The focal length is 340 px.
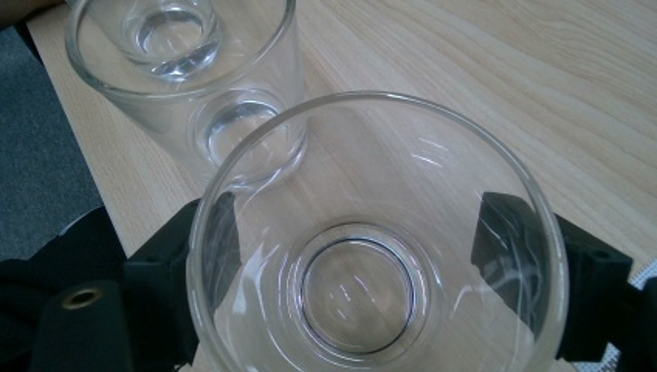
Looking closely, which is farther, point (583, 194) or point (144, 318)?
point (583, 194)

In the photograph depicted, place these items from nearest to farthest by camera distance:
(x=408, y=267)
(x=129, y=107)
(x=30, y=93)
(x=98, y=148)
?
1. (x=129, y=107)
2. (x=408, y=267)
3. (x=98, y=148)
4. (x=30, y=93)

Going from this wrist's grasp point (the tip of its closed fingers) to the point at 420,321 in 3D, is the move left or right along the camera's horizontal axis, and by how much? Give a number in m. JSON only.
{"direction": "right", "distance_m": 0.029}

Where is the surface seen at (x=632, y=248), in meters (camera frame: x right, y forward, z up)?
(0.138, 0.151, -0.028)

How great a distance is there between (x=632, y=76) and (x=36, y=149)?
1.257 meters

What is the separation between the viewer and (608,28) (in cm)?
20.4

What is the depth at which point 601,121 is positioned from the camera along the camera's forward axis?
0.584 ft

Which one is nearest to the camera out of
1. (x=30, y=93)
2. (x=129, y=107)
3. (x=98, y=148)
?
(x=129, y=107)

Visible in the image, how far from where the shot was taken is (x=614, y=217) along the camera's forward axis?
0.157m

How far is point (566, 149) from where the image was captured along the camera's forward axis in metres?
0.172

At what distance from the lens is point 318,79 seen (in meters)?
0.200

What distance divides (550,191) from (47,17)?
0.337 m

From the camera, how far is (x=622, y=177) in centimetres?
16.5

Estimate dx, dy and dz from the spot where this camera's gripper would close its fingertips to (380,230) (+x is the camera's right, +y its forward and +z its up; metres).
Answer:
(0.016, 0.048, -0.015)

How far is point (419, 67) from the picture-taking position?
0.655 ft

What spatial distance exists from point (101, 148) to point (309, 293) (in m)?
0.144

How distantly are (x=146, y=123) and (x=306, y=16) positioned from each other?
150 millimetres

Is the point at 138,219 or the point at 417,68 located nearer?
the point at 138,219

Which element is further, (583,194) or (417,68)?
(417,68)

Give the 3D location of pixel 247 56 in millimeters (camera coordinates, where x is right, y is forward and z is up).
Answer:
(-51, 210, 81)

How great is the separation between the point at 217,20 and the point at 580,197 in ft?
0.777

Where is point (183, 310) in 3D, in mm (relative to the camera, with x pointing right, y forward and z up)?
(-30, 70, -26)

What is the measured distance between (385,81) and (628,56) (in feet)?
0.466

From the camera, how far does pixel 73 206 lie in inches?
34.48

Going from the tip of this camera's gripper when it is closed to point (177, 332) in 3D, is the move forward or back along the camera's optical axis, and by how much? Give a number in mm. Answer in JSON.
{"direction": "back", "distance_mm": 44}

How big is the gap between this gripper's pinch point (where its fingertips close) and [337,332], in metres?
0.061

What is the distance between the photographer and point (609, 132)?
175 millimetres
